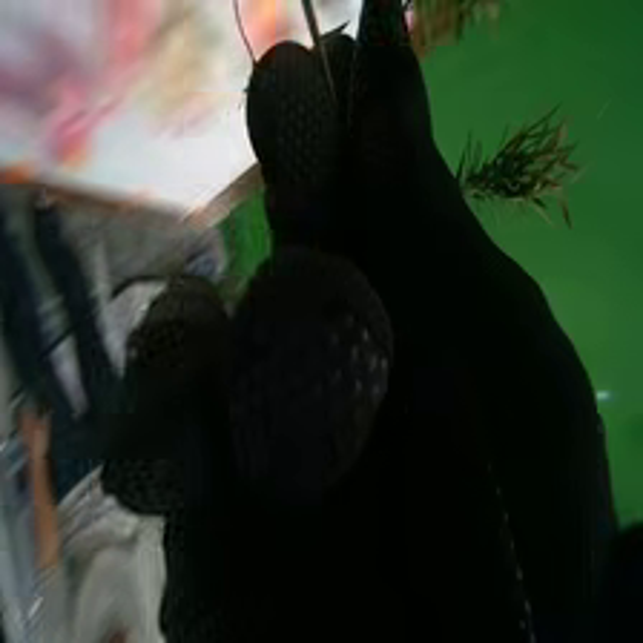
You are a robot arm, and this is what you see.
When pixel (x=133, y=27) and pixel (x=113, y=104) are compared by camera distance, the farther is pixel (x=113, y=104).
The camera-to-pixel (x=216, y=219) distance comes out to 19 in.
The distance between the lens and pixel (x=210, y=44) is 10 in.
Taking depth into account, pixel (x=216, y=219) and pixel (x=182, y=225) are 2 in apart.
